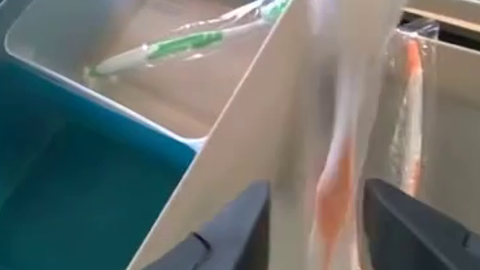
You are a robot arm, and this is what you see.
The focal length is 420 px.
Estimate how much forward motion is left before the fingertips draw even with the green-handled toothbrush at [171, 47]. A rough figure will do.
Approximately 19 cm.
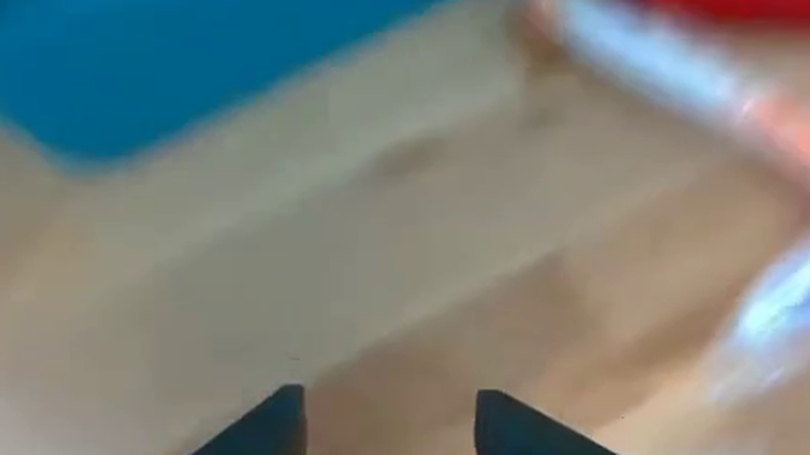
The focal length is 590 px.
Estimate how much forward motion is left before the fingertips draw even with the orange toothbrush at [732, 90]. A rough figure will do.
Approximately 8 cm.
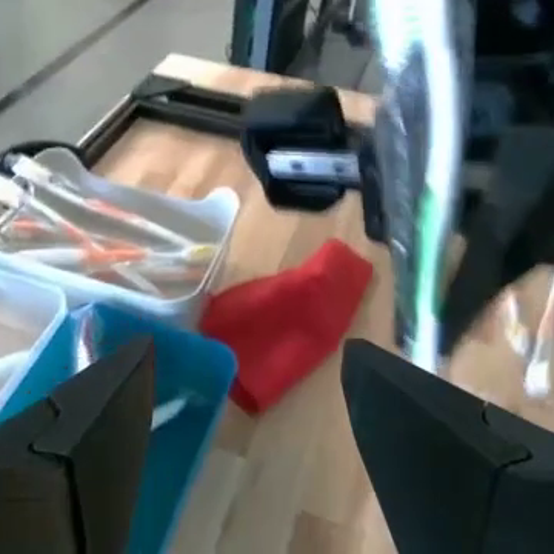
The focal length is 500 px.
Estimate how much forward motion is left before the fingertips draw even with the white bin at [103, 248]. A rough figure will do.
Approximately 31 cm.
